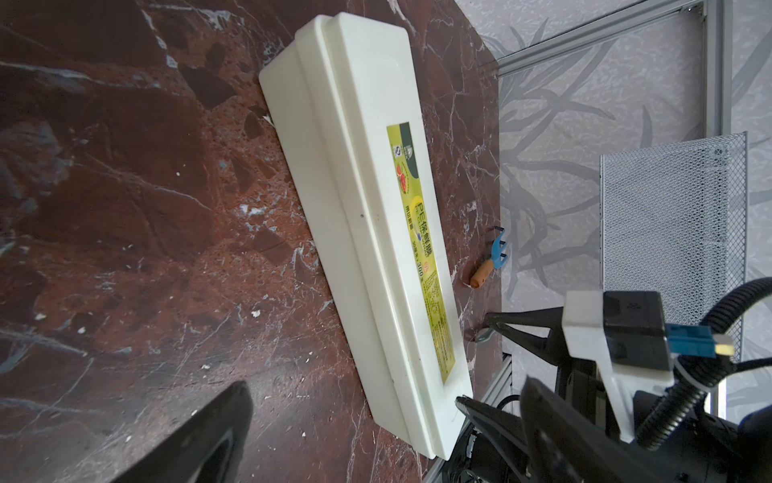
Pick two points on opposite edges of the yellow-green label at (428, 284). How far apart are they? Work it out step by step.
True size ≈ 21.1 cm
Opposite edges: (397, 124), (447, 375)
Apparent size = √((447 - 397)² + (375 - 124)²) = 256 px
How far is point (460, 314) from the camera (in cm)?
49.2
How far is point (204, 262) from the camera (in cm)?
17.6
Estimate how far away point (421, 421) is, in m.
0.24
